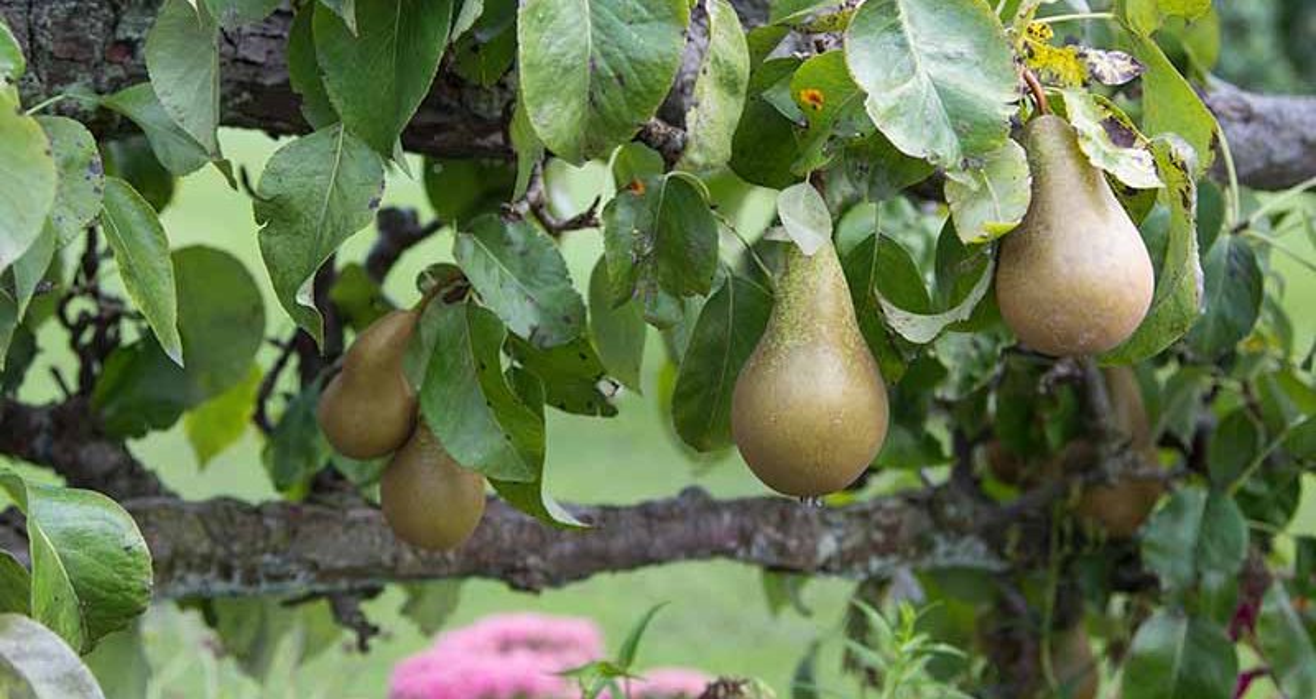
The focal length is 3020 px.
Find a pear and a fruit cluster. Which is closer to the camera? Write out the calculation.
Pear: at (810, 385), depth ≈ 127.3 cm
Fruit cluster: at (400, 433), depth ≈ 150.3 cm
Depths: 127.3 < 150.3
Answer: pear
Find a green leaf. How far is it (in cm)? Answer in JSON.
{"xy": [1175, 260], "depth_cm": 131.9}
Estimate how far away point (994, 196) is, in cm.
123.8
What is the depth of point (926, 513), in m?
2.036
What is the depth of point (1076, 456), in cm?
201.2
